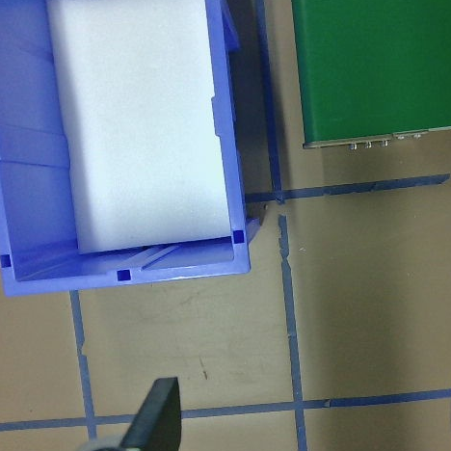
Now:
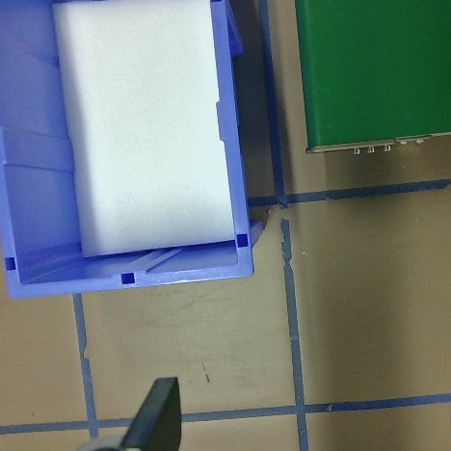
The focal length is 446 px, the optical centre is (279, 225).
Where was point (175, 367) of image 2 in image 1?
[173, 364]
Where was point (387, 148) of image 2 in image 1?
[385, 143]
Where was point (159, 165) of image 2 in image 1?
[155, 161]
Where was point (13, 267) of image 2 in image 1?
[8, 264]
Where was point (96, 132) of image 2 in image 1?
[92, 128]
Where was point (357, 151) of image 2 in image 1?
[354, 147]
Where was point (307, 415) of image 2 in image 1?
[306, 411]
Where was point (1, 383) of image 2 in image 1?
out of view
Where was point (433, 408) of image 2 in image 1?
[432, 404]
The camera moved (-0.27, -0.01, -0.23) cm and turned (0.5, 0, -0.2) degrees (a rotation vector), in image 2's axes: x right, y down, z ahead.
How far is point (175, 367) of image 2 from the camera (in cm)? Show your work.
Same point in image 1: (173, 364)
Lens distortion: small
Without the rotation = (173, 364) rotated by (-0.5, 0, 0.2) degrees = (172, 368)
Shift in x = 172 - 175 = -3 px, too small to triangulate
Estimated depth ~ 51.2 cm
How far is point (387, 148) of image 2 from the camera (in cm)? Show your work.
Same point in image 1: (385, 143)
Lens distortion: small
Without the rotation = (385, 143) rotated by (-0.5, 0, 0.2) degrees = (385, 147)
Shift in x = 385 - 387 = -2 px, too small to triangulate
Estimated depth ~ 47.6 cm
